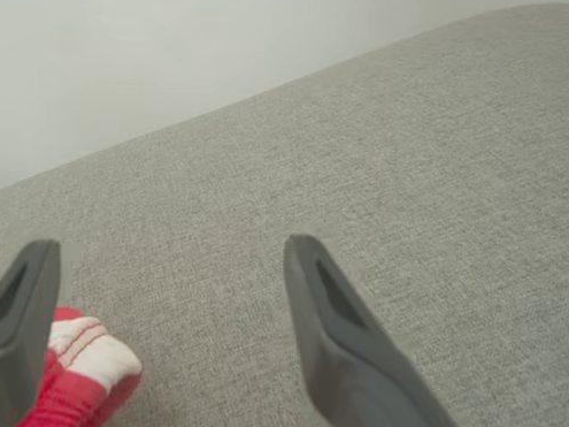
### If you measured from the camera, how much farther would the spot at pixel (212, 32) be than the spot at pixel (559, 38)?
[A] 164 mm
[B] 237 mm
A

### Camera-to-spot at pixel (422, 157) range?
[A] 503 mm
[B] 271 mm
[C] 1734 mm
[D] 933 mm
B

### Given the spot at pixel (195, 111) and the spot at pixel (498, 281), return the one farther from the camera.
[A] the spot at pixel (195, 111)
[B] the spot at pixel (498, 281)
A

### How far apart are the spot at pixel (195, 111) and the spot at pixel (138, 172) in real space, point to point?
[A] 95 mm
[B] 250 mm
[C] 154 mm
B

### What's the front-to-back distance from the spot at pixel (138, 172) to the spot at pixel (152, 70), relative to the camera?
[A] 211 mm
[B] 810 mm
[C] 1587 mm
[D] 414 mm
A

### Kindly provide the distance between the spot at pixel (422, 157) and the spot at pixel (559, 38).
[A] 92 mm
[B] 163 mm
B

### Estimate the real-world distance between the spot at pixel (498, 281) and the spot at pixel (212, 32).
[A] 411 mm
[B] 191 mm
[C] 89 mm
[D] 886 mm
A

